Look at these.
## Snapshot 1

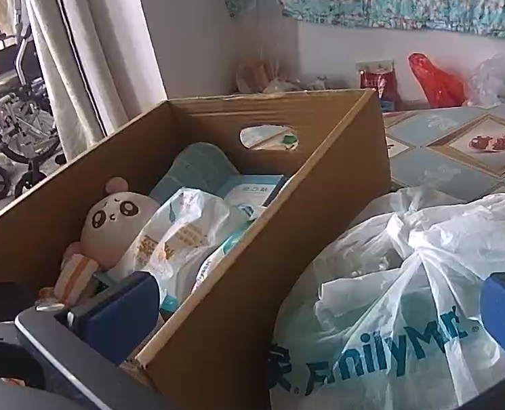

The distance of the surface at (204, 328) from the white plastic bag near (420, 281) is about 12 centimetres.
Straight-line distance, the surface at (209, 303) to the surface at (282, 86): 184 centimetres.
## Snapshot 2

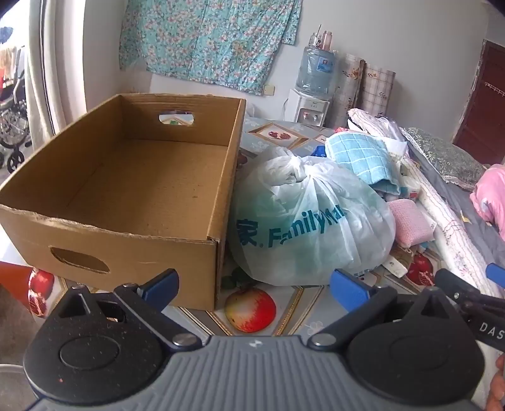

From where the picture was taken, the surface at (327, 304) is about 26 centimetres away.
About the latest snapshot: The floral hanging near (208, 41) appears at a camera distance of 143 centimetres.
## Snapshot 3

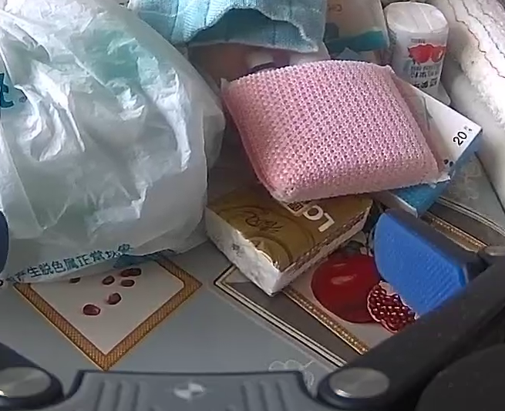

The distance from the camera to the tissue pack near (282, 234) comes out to 29 centimetres.
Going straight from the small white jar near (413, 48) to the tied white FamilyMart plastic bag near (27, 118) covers 27 centimetres.
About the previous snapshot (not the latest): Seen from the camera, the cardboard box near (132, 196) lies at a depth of 34 centimetres.
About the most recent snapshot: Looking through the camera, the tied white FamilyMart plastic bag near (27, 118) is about 25 centimetres away.
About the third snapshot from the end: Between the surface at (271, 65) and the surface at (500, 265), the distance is 198 centimetres.
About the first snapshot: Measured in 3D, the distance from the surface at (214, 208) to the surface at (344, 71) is 175 centimetres.
